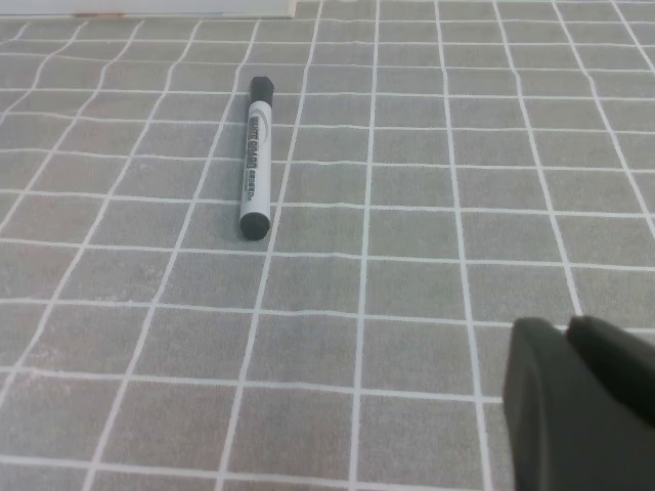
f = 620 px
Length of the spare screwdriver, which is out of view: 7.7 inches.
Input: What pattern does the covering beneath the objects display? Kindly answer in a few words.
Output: White grid lines on grey
Input: checking depth order, point 369,239 or point 357,160 nearer the camera? Reply in plain English.
Output: Of point 357,160 and point 369,239, the one nearer the lens is point 369,239.
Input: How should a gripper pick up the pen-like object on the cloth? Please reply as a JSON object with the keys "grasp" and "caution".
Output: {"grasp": "Close the fingers across the narrow width of the barrel, near its middle.", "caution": "Approach gently, as it may roll and the cloth beneath may be pinched."}
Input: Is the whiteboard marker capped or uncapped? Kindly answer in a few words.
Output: It is capped.
Input: Guess how far the grey checked tablecloth seen at 409,255 is from the lens. Reply in plain English.
Output: The camera is separated from the grey checked tablecloth seen at 409,255 by 12 inches.
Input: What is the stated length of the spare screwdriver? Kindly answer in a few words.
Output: 7.7 inches
Input: Measure the grey checked tablecloth seen at 409,255 to the loose black-capped whiteboard marker seen at 256,159, straight line. Reply in plain English.
Output: The loose black-capped whiteboard marker seen at 256,159 lies at a distance from the grey checked tablecloth seen at 409,255 of about 4 inches.
